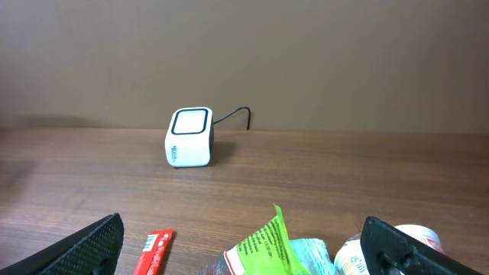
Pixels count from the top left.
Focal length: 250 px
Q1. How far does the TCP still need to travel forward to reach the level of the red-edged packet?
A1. roughly 169 mm

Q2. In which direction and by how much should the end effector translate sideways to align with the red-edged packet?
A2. left 112 mm

